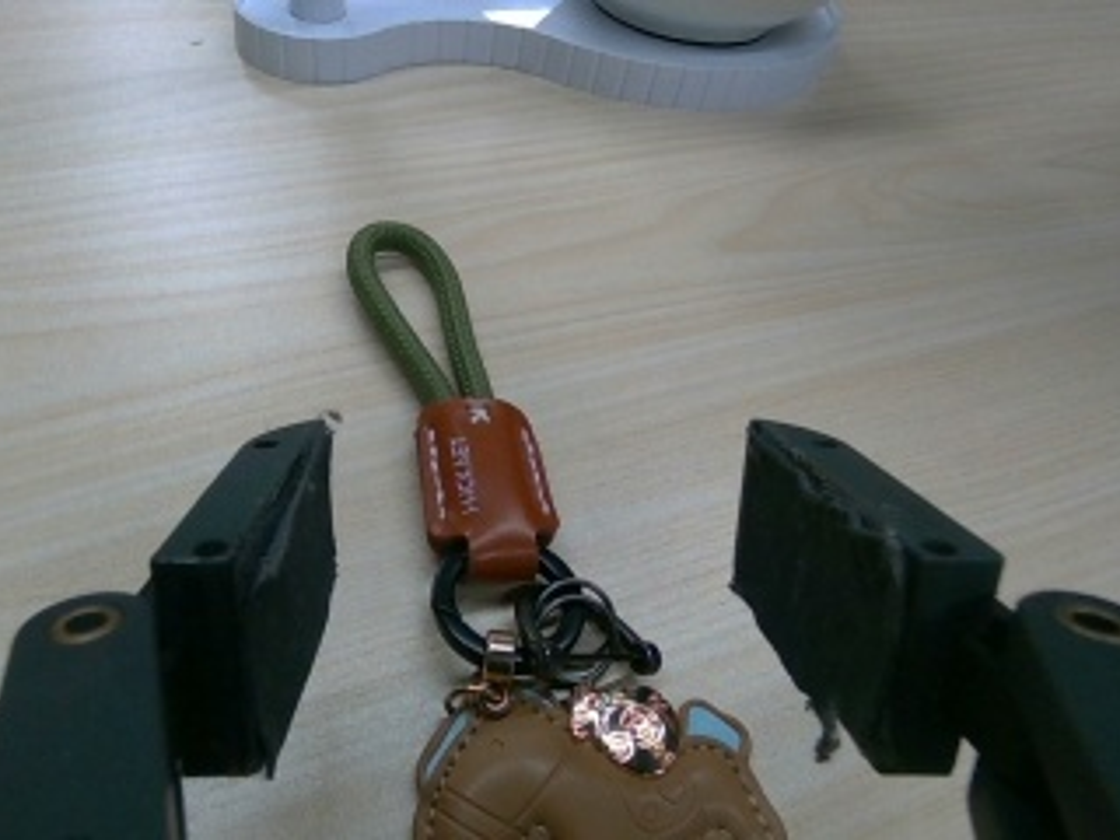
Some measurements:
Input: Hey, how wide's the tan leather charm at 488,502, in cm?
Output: 2.3
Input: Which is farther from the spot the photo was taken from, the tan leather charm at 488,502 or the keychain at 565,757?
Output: tan leather charm
